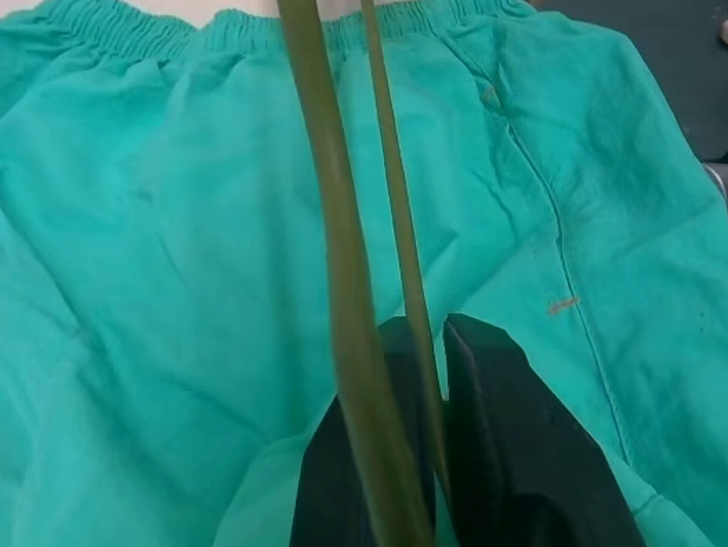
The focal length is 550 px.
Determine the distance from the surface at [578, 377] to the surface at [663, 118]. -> 8cm
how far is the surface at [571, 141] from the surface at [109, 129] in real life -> 17cm
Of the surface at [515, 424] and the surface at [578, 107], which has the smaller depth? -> The surface at [515, 424]
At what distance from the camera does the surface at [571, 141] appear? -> 17cm
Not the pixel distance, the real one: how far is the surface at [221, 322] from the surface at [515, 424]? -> 12cm
